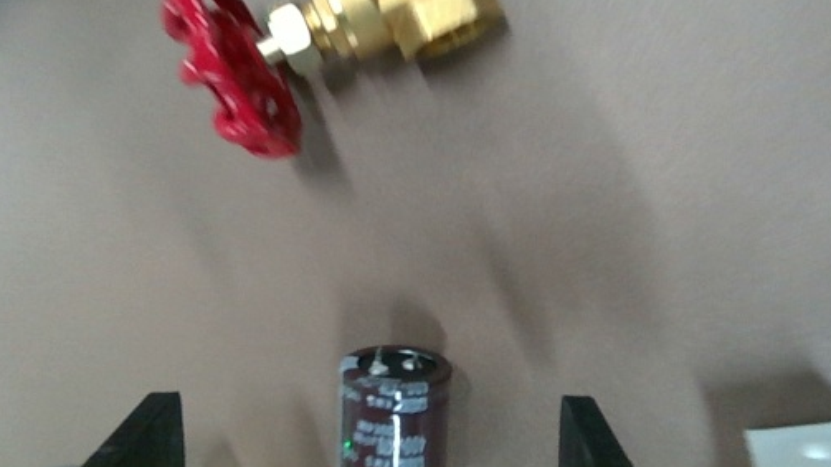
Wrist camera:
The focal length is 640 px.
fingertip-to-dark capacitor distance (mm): 8
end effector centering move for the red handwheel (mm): 31 to the left, 92 up
